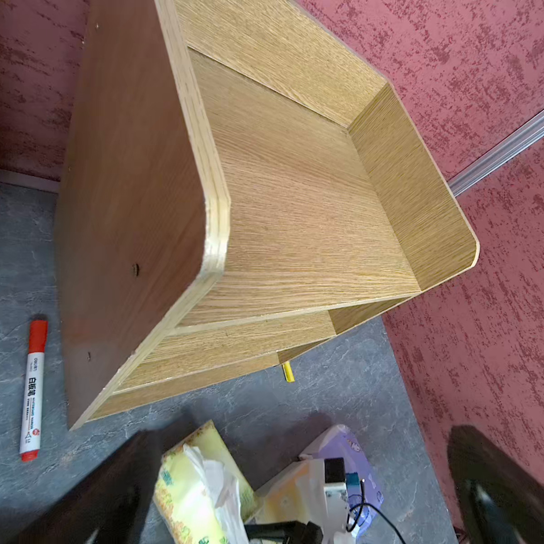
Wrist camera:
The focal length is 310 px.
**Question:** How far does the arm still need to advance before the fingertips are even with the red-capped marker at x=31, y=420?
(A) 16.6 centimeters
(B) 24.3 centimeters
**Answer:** A

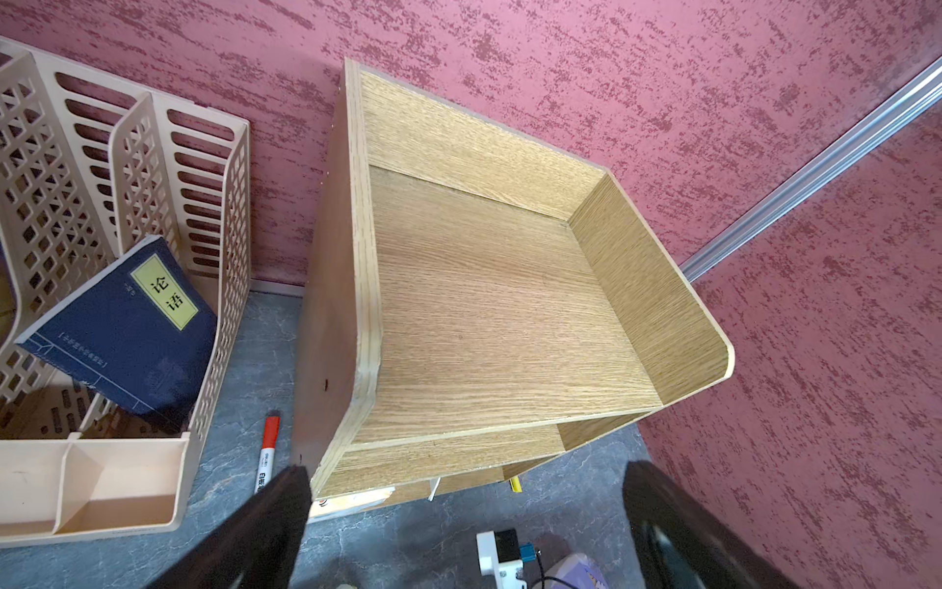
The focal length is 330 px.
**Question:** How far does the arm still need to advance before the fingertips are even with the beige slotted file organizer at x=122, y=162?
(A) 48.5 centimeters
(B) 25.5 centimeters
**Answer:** B

